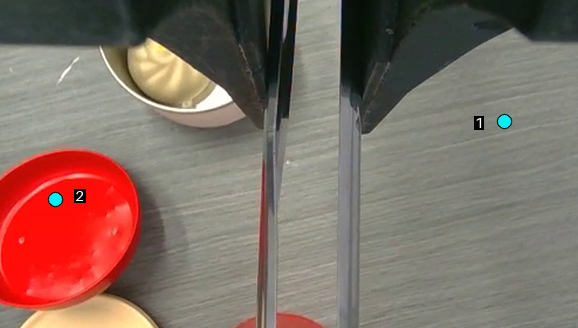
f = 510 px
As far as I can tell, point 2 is 0.358 m from the camera.
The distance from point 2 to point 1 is 0.326 m.
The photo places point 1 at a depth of 0.365 m.
